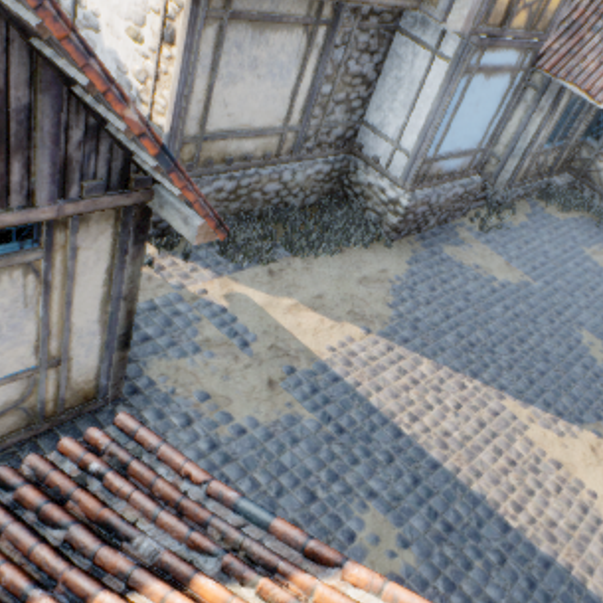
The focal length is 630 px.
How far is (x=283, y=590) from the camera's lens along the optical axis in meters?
2.58

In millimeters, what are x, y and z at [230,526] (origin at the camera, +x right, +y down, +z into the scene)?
(-347, 1113, 2981)

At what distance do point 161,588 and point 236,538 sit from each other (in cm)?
46

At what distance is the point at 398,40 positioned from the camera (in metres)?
12.9

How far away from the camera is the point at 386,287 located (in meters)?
12.2

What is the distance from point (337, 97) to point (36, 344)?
818 centimetres

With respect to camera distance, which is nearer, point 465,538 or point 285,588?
point 285,588

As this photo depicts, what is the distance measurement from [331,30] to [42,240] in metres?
7.37

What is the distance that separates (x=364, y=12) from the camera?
1187 centimetres

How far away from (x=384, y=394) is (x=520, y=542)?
2.97 meters

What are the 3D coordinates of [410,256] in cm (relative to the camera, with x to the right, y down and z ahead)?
(232, -86, 1356)

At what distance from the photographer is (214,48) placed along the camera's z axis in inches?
390

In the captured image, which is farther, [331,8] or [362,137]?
[362,137]

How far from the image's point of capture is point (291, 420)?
8.63 metres

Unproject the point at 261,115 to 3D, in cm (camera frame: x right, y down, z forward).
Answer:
(-62, -301, 1144)

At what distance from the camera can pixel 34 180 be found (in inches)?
201

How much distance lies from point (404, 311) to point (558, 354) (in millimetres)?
3357

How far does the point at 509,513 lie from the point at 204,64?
7762 millimetres

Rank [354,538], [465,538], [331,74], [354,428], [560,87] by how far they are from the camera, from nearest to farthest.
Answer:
[354,538] < [465,538] < [354,428] < [331,74] < [560,87]

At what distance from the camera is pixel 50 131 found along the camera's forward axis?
195 inches

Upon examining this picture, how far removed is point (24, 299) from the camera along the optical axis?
605cm

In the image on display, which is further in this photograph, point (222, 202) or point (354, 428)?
point (222, 202)

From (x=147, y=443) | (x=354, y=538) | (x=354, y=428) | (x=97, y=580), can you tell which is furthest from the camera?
(x=354, y=428)
